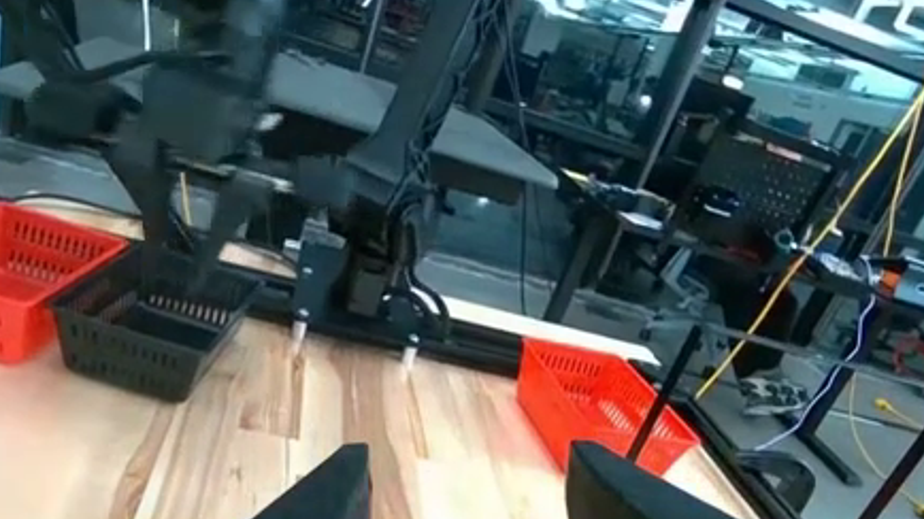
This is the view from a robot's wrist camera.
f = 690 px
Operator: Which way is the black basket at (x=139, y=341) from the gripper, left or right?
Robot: left
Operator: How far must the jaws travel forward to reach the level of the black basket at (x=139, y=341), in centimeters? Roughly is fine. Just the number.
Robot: 33
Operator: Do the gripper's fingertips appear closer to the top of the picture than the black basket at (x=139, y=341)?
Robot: no
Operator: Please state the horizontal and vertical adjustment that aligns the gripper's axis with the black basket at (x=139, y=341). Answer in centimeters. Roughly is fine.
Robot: 19 to the left, 10 down
